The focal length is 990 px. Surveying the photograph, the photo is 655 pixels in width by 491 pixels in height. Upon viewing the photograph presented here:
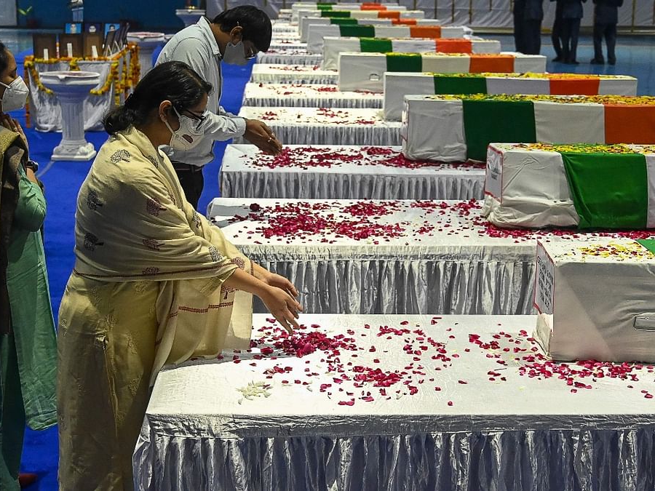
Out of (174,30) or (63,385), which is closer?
(63,385)

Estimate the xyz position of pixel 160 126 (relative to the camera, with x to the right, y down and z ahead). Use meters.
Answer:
(-0.40, -0.29, 2.38)

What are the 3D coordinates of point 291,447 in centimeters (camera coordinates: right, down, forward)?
(-8, 46, 225)

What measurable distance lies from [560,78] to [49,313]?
461 centimetres

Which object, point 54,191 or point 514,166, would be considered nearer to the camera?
point 514,166

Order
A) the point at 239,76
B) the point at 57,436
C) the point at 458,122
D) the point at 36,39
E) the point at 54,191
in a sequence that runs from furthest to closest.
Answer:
the point at 239,76 > the point at 36,39 > the point at 54,191 > the point at 458,122 > the point at 57,436

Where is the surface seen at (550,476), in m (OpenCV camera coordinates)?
(0.53, 0.55, 2.32)

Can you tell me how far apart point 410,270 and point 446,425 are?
1.44m

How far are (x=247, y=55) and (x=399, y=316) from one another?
173cm

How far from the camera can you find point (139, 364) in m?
2.42

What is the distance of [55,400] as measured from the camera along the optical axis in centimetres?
287

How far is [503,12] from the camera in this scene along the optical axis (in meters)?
21.9

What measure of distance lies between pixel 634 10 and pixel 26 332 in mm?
21434

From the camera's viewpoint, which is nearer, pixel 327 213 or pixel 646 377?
pixel 646 377

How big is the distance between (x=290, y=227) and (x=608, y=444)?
187cm

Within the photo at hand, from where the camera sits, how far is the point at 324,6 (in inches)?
650

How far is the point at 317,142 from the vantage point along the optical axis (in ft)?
21.1

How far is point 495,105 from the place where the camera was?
17.4 feet

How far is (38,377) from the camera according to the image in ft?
9.36

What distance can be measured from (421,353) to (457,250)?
1.11 meters

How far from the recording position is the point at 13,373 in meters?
2.84

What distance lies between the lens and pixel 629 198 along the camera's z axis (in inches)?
153

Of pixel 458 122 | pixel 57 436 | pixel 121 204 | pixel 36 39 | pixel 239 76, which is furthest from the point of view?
pixel 239 76
